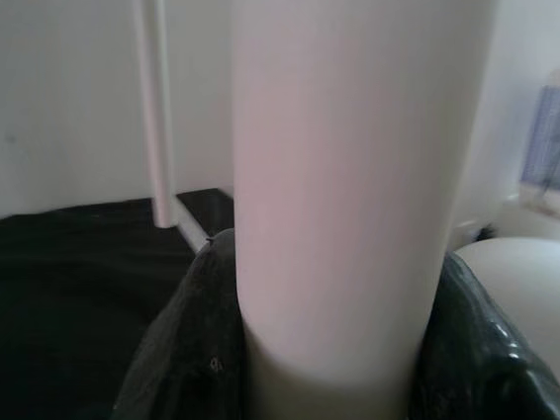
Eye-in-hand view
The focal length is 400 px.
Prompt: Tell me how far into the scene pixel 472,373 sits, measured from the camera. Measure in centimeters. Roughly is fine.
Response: 6 centimeters

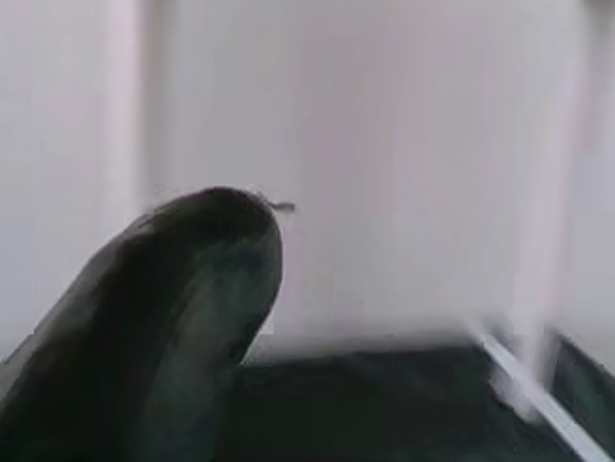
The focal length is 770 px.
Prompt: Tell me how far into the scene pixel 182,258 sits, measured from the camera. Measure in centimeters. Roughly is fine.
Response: 8 centimeters

